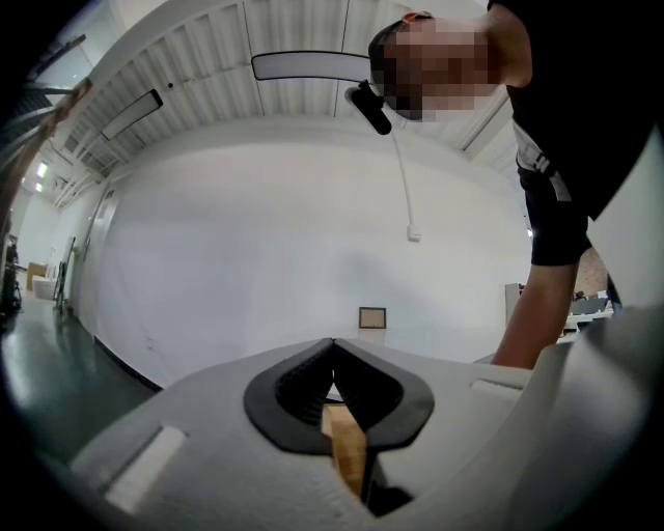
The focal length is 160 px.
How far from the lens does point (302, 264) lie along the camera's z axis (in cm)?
92.2

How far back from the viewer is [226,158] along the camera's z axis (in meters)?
1.122

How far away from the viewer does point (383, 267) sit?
95.6cm

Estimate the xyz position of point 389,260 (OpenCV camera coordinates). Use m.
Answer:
(0.366, -0.019, 0.969)

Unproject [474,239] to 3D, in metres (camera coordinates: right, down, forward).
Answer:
(1.250, -0.218, 1.091)

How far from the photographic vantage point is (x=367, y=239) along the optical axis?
3.270 feet

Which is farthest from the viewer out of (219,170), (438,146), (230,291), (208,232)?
(438,146)

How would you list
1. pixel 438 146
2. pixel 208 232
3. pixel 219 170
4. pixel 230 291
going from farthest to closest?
pixel 438 146 → pixel 219 170 → pixel 208 232 → pixel 230 291

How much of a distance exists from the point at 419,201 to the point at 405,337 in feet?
3.354

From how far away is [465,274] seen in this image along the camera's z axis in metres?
0.995

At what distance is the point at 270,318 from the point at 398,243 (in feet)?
3.079

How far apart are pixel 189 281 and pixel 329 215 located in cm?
106.8

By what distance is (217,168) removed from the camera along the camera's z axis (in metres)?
1.087

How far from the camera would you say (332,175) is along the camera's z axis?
1112 mm

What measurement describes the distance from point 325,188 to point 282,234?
467 millimetres

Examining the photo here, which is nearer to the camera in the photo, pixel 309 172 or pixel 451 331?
pixel 451 331

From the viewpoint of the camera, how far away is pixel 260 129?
124.4 cm

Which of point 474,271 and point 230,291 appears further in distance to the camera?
point 474,271

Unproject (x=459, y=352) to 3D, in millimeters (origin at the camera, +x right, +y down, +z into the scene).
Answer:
(895, 626, 841)

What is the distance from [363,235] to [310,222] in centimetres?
35.6

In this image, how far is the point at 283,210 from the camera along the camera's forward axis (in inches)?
39.71

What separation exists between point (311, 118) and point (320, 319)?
6.391 ft

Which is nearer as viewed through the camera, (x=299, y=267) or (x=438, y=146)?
(x=299, y=267)
